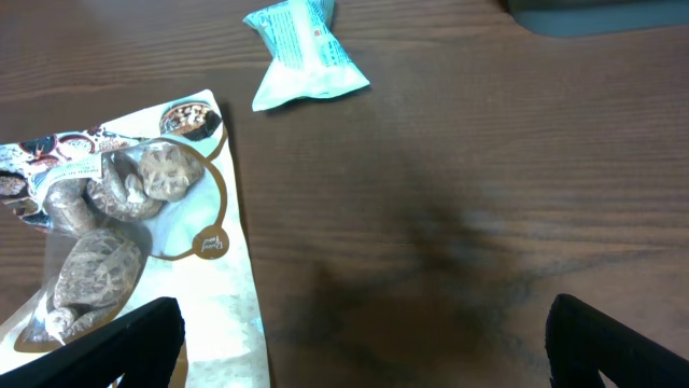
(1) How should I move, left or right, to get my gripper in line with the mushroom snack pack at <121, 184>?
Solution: Left
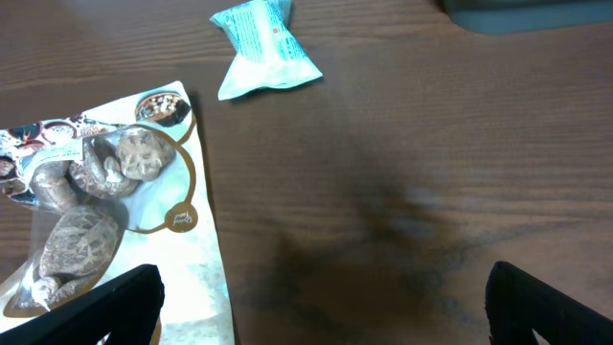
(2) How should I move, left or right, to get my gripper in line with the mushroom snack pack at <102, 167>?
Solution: Left
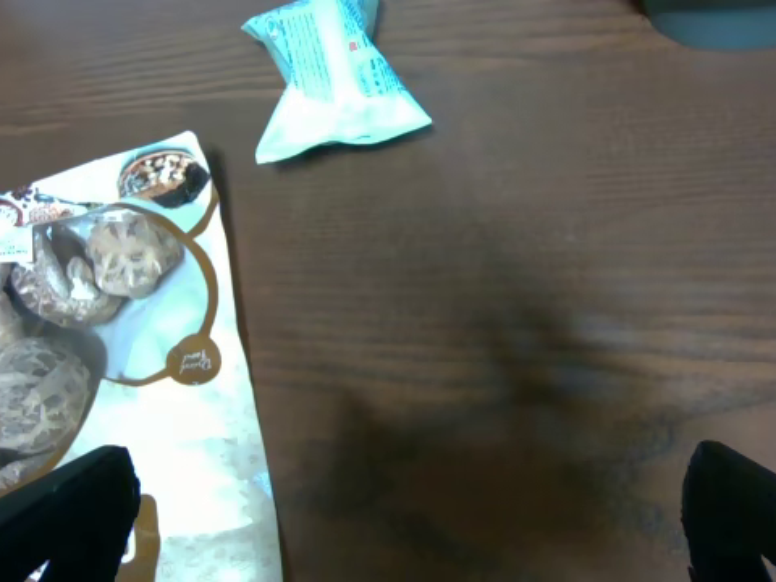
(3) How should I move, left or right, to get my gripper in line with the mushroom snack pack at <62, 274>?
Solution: Left
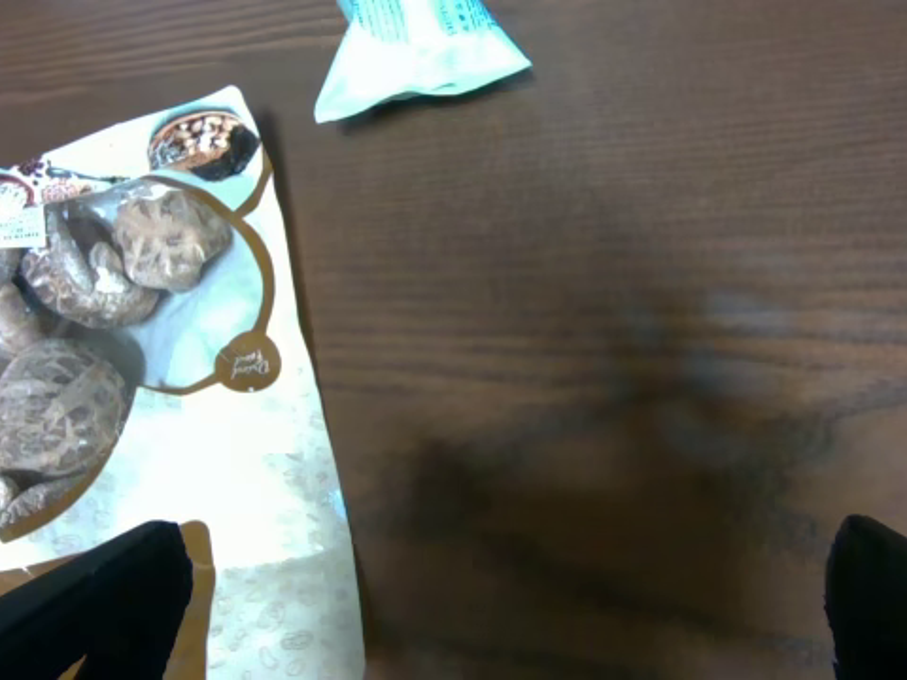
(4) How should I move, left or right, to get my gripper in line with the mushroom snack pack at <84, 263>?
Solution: Left
